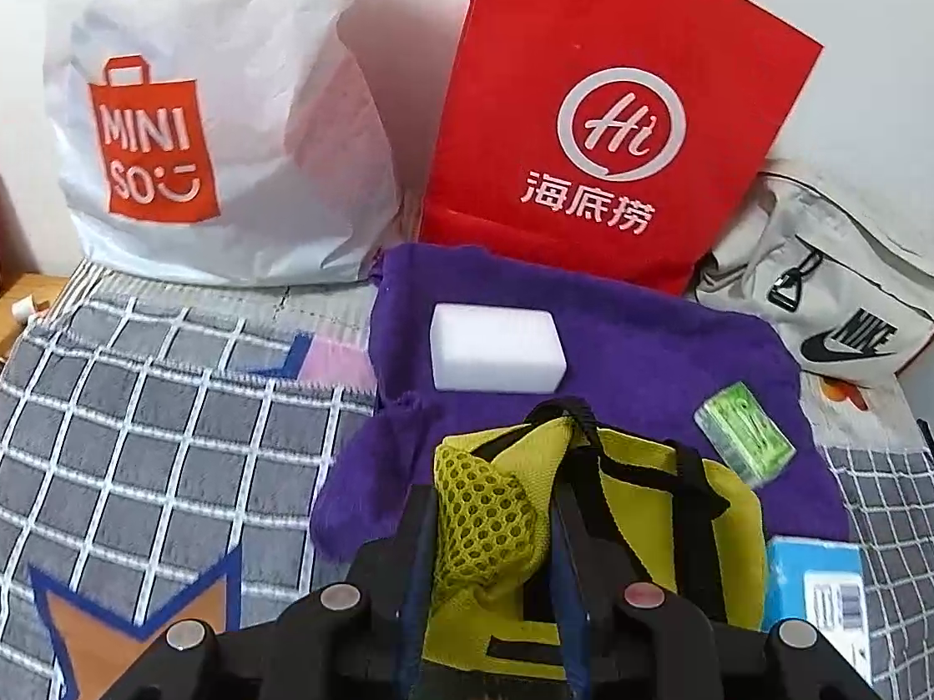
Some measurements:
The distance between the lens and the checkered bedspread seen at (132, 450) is 24.0 cm.
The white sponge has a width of 5.4 cm.
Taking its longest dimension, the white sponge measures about 8.2 cm.
